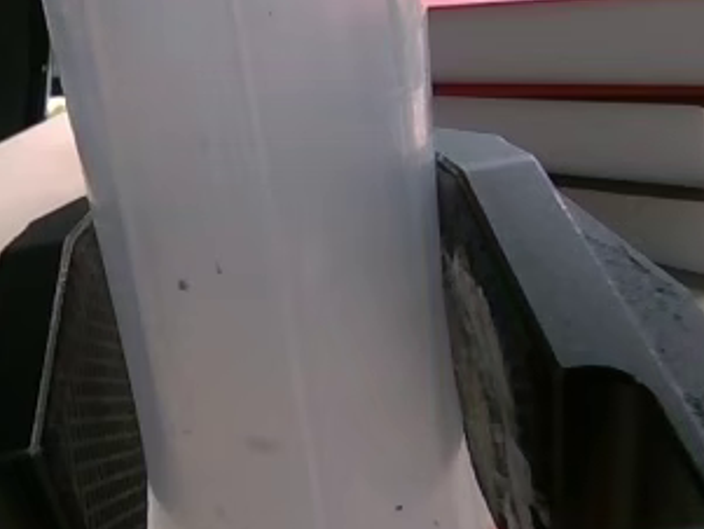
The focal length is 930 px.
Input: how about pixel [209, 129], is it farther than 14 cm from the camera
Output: no
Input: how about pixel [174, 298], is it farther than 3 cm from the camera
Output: yes
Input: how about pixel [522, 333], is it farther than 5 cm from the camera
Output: yes
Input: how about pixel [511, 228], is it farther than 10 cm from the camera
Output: no
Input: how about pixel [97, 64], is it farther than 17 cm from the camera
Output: no
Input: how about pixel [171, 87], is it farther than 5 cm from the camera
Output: yes
